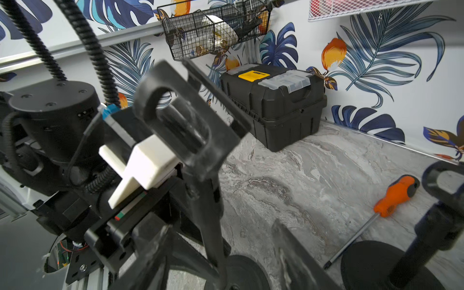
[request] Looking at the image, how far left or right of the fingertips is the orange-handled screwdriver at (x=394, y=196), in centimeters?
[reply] 32.1 cm right
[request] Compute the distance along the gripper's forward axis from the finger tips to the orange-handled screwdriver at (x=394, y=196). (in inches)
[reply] ~6.8 in
